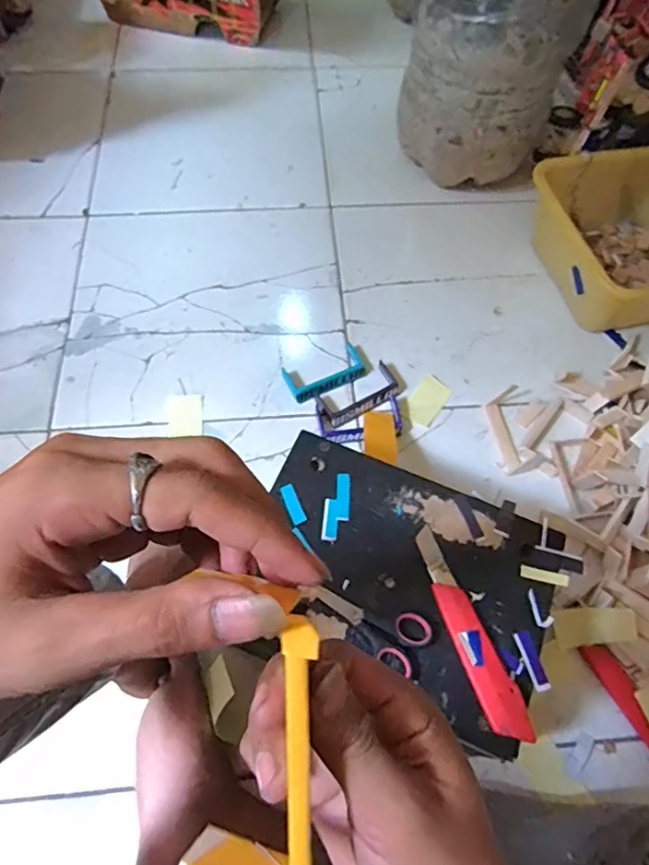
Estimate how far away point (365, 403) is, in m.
0.723
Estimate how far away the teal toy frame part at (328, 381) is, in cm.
75.1
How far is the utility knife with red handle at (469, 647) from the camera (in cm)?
47.1
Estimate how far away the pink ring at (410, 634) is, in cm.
47.3
